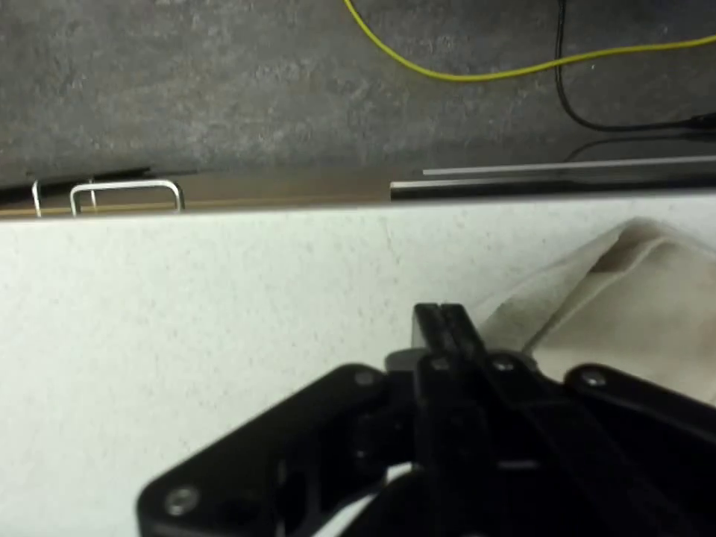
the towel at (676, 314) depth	296 mm
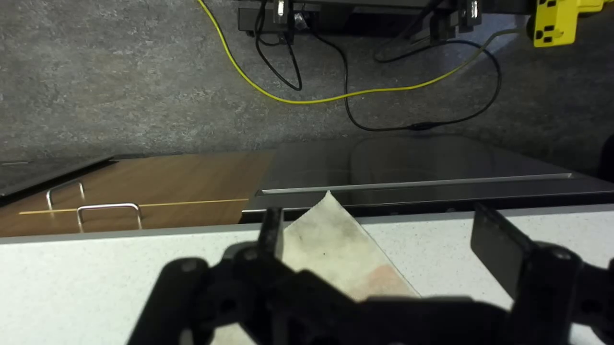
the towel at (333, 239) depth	477 mm
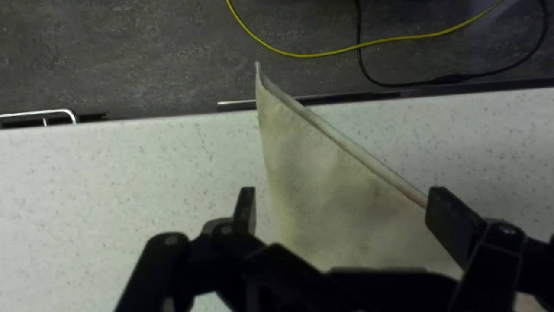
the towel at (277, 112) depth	219 mm
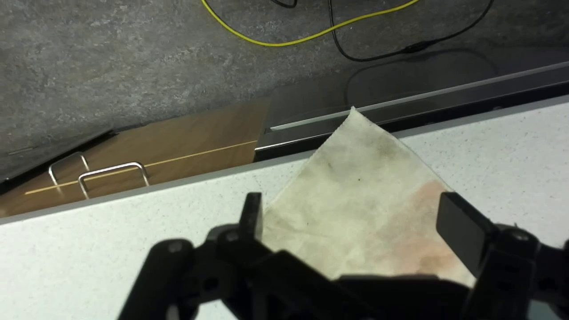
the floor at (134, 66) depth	1239 mm
